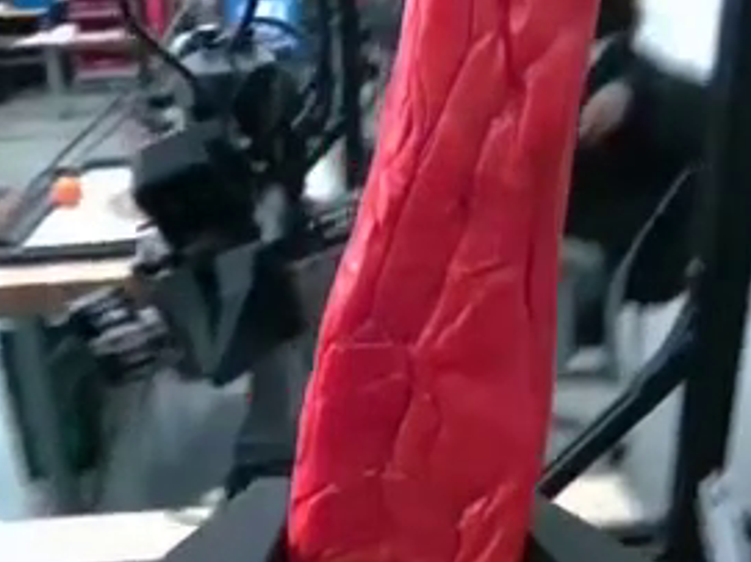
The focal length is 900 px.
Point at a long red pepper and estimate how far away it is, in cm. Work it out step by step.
Position in the image: (439, 336)
Opposite edges: (323, 319), (553, 354)
Apparent size = √((553 − 323)² + (354 − 319)²) = 233 px
Physical size ≈ 2.3 cm
Depth = focal length × physical size / apparent size = 900 × 2.3 / 233 = 8.9 cm
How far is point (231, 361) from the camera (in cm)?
51.0
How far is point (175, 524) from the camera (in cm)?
90.7
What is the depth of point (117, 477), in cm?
257.7
